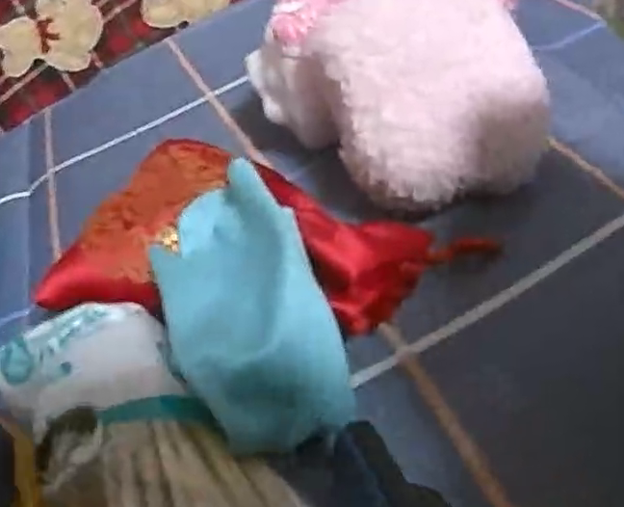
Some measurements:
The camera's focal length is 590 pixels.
Q: Does pixel <513, 121> or pixel <84, 377> sit farther from the camera? Answer in JSON.
A: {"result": "pixel <513, 121>"}
Q: Is pixel <559, 98> less than 29cm out from the lens? Answer in JSON.
A: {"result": true}
Q: Please compare pixel <325, 413> and pixel <606, 181> and say which is nearer to the camera. Answer in JSON.
A: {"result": "pixel <325, 413>"}
Q: Verify: pixel <47, 37> has smaller depth from the camera than pixel <5, 392>. Answer in JSON.
A: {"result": false}
Q: So how far is pixel <559, 98> from pixel <5, 392>? Measure in cm. A rough figure will do. Answer in JSON.
A: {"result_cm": 21}
